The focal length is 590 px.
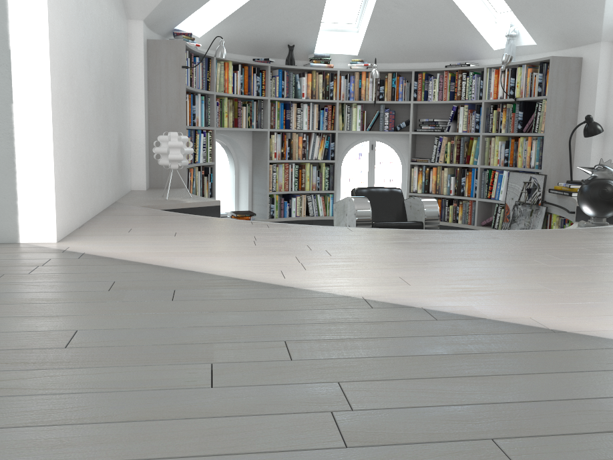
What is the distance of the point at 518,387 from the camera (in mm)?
1253

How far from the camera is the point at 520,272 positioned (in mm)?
2342

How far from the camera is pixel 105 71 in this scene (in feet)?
13.1

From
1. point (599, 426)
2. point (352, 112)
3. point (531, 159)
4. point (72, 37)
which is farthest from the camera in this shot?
point (352, 112)

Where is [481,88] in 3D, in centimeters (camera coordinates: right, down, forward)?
(205, -166, 694)

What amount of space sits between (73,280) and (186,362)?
2.94 feet

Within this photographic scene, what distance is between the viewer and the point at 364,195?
585cm

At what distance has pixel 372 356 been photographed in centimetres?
141

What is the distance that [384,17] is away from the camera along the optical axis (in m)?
6.98

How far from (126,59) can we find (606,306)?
4302 mm

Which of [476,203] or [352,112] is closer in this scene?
[476,203]

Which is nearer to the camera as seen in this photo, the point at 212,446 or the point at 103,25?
the point at 212,446

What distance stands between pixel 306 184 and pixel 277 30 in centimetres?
191

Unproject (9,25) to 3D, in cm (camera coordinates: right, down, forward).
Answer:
(-130, -90, 256)

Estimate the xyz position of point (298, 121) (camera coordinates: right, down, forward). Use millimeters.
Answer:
(-97, -1364, 7441)

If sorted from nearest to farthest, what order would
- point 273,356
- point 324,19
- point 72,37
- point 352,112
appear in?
1. point 273,356
2. point 72,37
3. point 352,112
4. point 324,19

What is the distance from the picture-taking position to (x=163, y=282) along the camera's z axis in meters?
2.05

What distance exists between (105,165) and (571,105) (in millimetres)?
4678

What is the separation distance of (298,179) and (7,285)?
5724 millimetres

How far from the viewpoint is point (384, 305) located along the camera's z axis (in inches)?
72.3

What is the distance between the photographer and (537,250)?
111 inches

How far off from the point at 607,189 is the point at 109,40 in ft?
12.5

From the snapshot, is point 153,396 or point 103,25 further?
point 103,25
